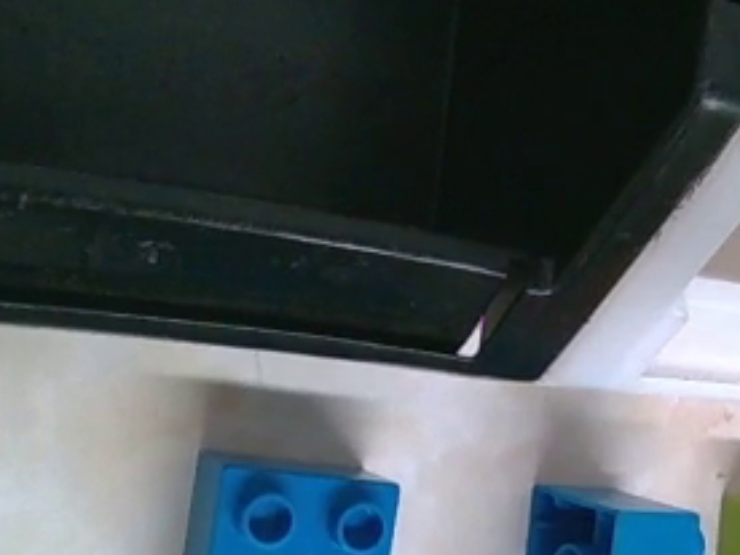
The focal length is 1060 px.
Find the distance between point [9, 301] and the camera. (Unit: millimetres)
151 mm

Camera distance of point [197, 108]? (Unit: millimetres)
191 mm

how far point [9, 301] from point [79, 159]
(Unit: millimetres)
40 mm

